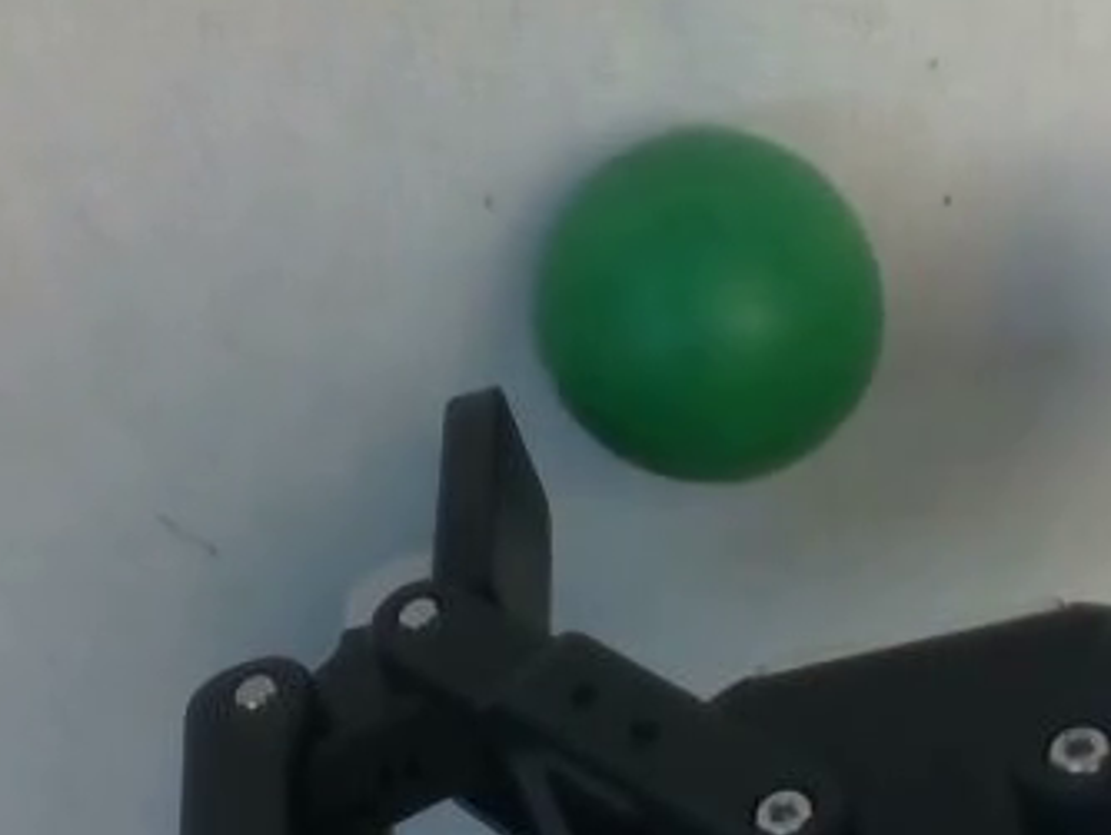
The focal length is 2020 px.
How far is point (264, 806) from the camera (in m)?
0.170
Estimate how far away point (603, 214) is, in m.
0.241
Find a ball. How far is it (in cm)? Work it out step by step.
Position in the image: (713, 304)
Edge pixels: (708, 128), (708, 480)
Span in pixels = 480 - 128 = 352 px
Real span ≈ 4.3 cm
Distance = focal length * real span / span in pixels = 2020 * 4.3 / 352 = 24.7 cm
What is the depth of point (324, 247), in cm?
26.9
